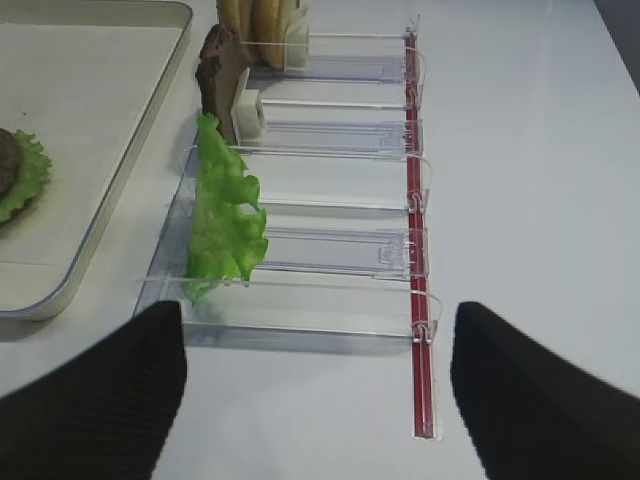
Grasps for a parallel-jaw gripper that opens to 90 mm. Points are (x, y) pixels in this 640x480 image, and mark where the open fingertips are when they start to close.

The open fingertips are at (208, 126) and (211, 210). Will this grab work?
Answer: No

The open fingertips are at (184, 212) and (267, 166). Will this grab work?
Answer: Yes

